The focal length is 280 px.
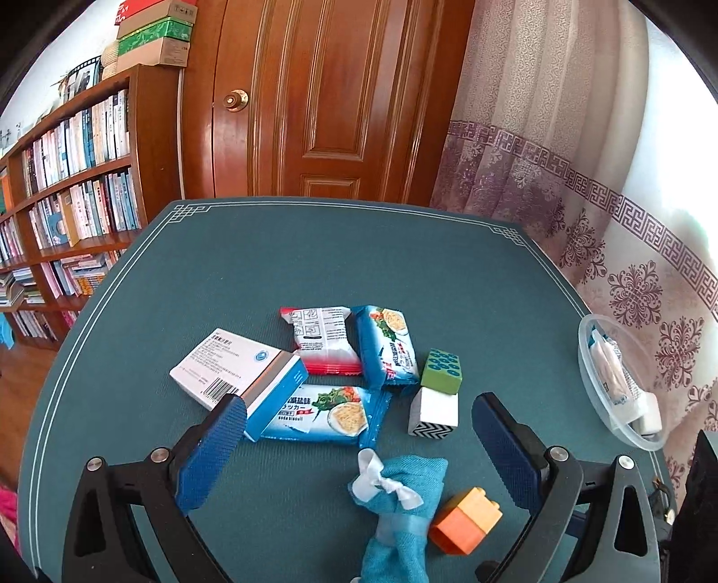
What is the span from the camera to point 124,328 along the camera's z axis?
221 millimetres

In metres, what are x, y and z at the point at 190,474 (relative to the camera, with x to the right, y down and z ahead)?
(-0.049, 0.046, 0.059)

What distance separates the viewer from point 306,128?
67.2 cm

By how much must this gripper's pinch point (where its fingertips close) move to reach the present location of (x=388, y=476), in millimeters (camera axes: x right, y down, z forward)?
(16, 61, 14)

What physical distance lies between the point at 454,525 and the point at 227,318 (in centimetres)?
26.5

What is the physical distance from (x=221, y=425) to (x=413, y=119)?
2.974ft

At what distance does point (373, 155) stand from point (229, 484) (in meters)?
0.877

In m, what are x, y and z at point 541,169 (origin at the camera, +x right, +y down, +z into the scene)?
(0.397, -0.321, 0.453)

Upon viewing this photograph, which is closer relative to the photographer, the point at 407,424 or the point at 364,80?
the point at 407,424

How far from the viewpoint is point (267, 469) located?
16.5 centimetres

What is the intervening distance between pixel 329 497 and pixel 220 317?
198 millimetres

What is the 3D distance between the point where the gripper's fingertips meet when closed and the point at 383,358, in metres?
0.085

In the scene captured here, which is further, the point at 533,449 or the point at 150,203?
the point at 150,203

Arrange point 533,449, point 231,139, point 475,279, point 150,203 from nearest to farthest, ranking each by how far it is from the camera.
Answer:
point 533,449
point 475,279
point 150,203
point 231,139

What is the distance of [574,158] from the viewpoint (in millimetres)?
407

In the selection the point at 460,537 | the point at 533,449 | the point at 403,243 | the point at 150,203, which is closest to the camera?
the point at 533,449

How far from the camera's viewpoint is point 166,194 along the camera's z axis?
0.629 metres

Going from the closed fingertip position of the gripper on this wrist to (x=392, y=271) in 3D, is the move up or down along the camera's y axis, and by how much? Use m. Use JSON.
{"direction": "up", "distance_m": 0.090}

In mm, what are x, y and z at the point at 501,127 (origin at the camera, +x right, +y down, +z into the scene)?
(277, -372, 403)

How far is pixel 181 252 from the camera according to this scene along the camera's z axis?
0.325 metres

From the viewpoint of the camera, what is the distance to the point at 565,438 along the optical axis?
0.661ft

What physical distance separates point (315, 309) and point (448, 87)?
33.54 inches

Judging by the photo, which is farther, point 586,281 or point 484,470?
point 586,281

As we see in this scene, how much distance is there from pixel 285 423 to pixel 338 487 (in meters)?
0.059

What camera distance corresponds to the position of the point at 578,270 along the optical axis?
444 millimetres

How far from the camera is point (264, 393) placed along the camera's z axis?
6.18 inches

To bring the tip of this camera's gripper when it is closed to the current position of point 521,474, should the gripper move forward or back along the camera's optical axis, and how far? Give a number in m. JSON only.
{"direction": "back", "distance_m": 0.065}
